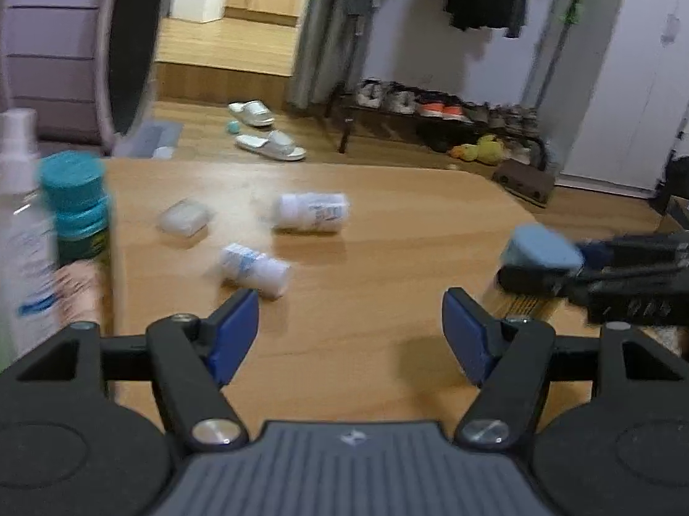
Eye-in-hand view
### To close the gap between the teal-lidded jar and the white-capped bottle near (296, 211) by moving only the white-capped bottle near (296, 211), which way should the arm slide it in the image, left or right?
left

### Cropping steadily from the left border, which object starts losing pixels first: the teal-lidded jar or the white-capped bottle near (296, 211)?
the teal-lidded jar

